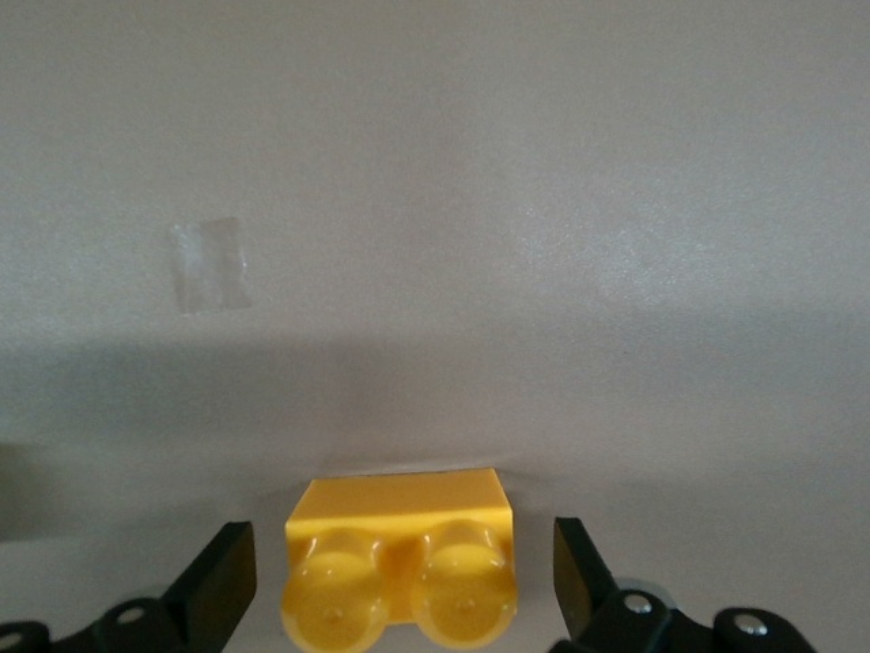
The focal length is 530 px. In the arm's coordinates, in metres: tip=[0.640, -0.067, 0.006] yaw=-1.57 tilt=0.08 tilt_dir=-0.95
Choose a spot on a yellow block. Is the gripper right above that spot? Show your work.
Yellow block: pixel (403, 561)
Going straight down, the gripper lands at: (406, 531)
Offset right in the picture ~ -0.001 m
Offset up in the picture ~ 0.001 m
Picture right, in the arm's axes = (cos(yaw), sin(yaw)) = (cos(-1.57), sin(-1.57)) = (0.001, -1.000)
Picture up, in the arm's axes = (-sin(yaw), cos(yaw)) = (1.000, 0.001)
Move = offset right * picture right + offset up * picture up = -0.001 * (0.001, -1.000) + 0.001 * (1.000, 0.001) = (0.001, 0.001) m
Goal = tip + move = (0.640, -0.067) + (0.001, 0.001) = (0.641, -0.066) m
Distance to move = sqrt(0.001**2 + 0.001**2) = 0.001 m
Lined up (within 0.02 m)? 0.001 < 0.02, so yes
